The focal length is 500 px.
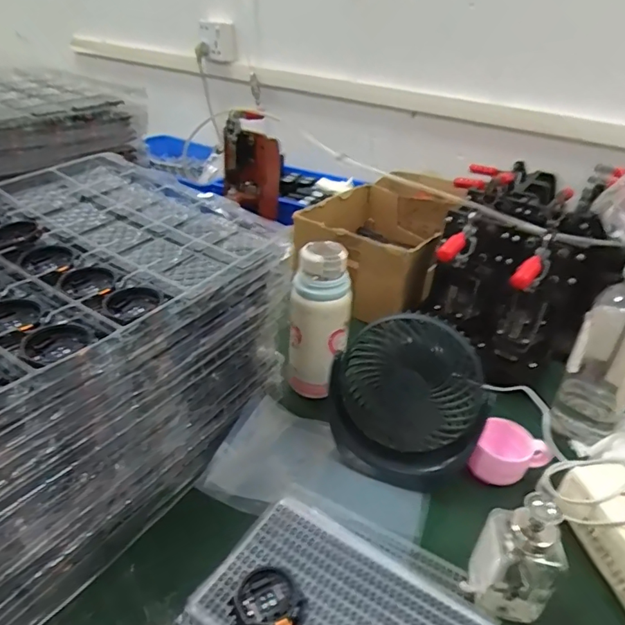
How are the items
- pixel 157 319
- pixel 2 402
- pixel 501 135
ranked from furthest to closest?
pixel 501 135 → pixel 157 319 → pixel 2 402

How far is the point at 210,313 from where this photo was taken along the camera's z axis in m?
0.46

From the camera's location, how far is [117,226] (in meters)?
0.54

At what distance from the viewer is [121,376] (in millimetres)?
394

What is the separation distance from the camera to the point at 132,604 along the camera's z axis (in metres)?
0.42

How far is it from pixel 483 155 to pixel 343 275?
0.70 m

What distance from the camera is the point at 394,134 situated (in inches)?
45.36

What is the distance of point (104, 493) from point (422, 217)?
78.2 centimetres

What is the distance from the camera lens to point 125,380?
0.40 metres

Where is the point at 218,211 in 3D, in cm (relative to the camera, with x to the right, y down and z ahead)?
(-10.7, -11.6, 57.8)

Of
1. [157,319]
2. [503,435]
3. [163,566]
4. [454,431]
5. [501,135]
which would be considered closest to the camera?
[157,319]

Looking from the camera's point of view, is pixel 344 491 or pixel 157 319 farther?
pixel 344 491

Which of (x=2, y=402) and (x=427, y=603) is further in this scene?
(x=427, y=603)

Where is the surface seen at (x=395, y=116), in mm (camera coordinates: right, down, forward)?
(188, -440, 1129)

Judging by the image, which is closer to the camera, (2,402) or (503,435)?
(2,402)

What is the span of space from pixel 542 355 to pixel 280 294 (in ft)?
1.39

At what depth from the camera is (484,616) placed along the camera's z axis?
1.395 feet

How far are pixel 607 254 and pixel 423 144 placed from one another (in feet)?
1.75

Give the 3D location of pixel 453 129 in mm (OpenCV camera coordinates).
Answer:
(319, -413, 1131)

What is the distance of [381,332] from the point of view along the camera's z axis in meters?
0.52

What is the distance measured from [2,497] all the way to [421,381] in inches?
14.67

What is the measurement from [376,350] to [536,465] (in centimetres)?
23.0

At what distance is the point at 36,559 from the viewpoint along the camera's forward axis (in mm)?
387
